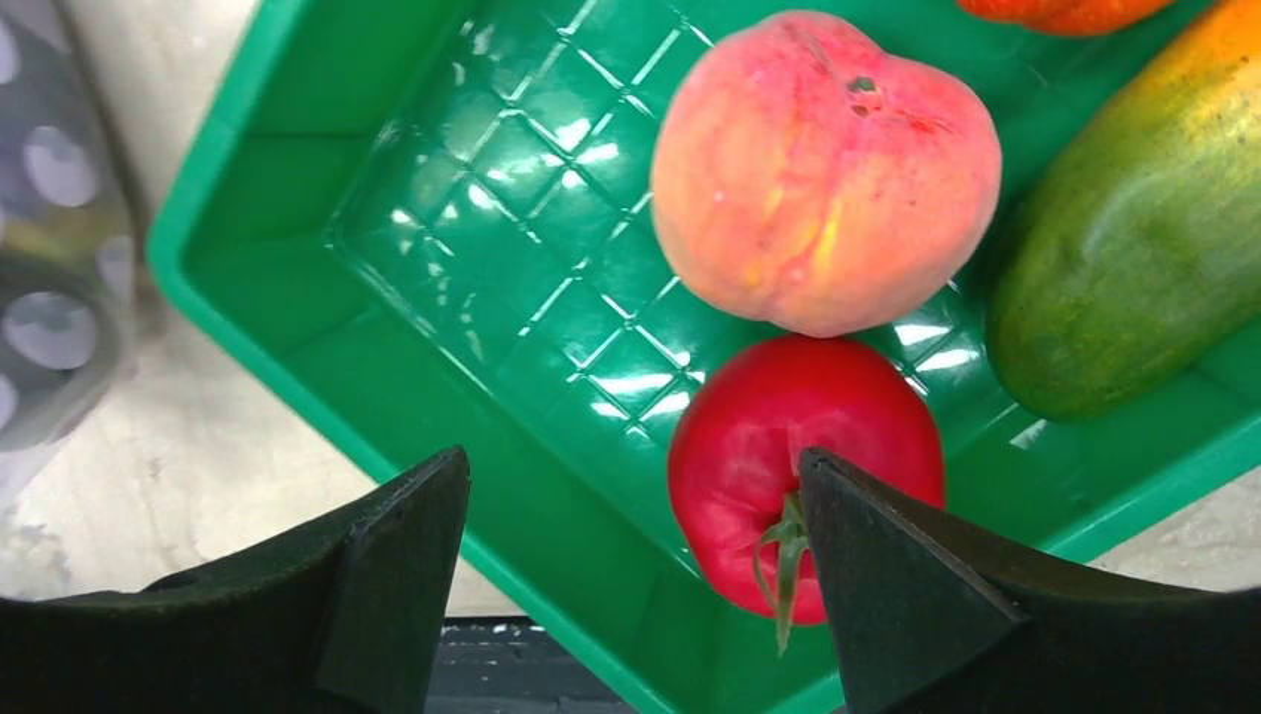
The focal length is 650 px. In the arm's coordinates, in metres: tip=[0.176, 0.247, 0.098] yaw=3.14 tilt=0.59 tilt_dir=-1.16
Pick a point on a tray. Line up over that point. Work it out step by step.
Tray: at (298, 238)
Going straight down, the gripper lands at: (699, 375)
Error right in the picture ≈ -0.140 m
Error up in the picture ≈ 0.047 m
Picture right, in the arm's axes = (cos(yaw), sin(yaw)) = (cos(3.14), sin(3.14)) = (-1.000, 0.002)
Picture up, in the arm's axes = (-sin(yaw), cos(yaw)) = (-0.002, -1.000)
Move = error right × picture right + error up × picture up = -0.140 × (-1.000, 0.002) + 0.047 × (-0.002, -1.000) = (0.140, -0.047) m
New position = tip + move = (0.176, 0.247) + (0.140, -0.047) = (0.316, 0.200) m
Length of the move = √(0.140² + (-0.047)²) = 0.148 m
Lined up already (within 0.02 m)? 0.148 ≥ 0.02, so no
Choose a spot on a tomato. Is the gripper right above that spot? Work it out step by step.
Tomato: at (805, 399)
Going straight down, the gripper lands at: (699, 375)
Error right in the picture ≈ 0.036 m
Error up in the picture ≈ 0.013 m, ignoring height (the point only appears below the landing spot because of the viewpoint)
Picture right, in the arm's axes = (cos(yaw), sin(yaw)) = (cos(3.14), sin(3.14)) = (-1.000, 0.002)
Picture up, in the arm's axes = (-sin(yaw), cos(yaw)) = (-0.002, -1.000)
Move = error right × picture right + error up × picture up = 0.036 × (-1.000, 0.002) + 0.013 × (-0.002, -1.000) = (-0.036, -0.013) m
New position = tip + move = (0.176, 0.247) + (-0.036, -0.013) = (0.140, 0.234) m
Length of the move = √((-0.036)² + (-0.013)²) = 0.038 m
Lined up (within 0.02 m)? 0.038 ≥ 0.02, so no
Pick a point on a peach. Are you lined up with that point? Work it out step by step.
Peach: at (826, 162)
Going straight down, the gripper lands at: (699, 375)
Error right in the picture ≈ 0.037 m
Error up in the picture ≈ 0.069 m
Picture right, in the arm's axes = (cos(yaw), sin(yaw)) = (cos(3.14), sin(3.14)) = (-1.000, 0.002)
Picture up, in the arm's axes = (-sin(yaw), cos(yaw)) = (-0.002, -1.000)
Move = error right × picture right + error up × picture up = 0.037 × (-1.000, 0.002) + 0.069 × (-0.002, -1.000) = (-0.037, -0.069) m
New position = tip + move = (0.176, 0.247) + (-0.037, -0.069) = (0.139, 0.178) m
Length of the move = √((-0.037)² + (-0.069)²) = 0.078 m
Lined up (within 0.02 m)? 0.078 ≥ 0.02, so no
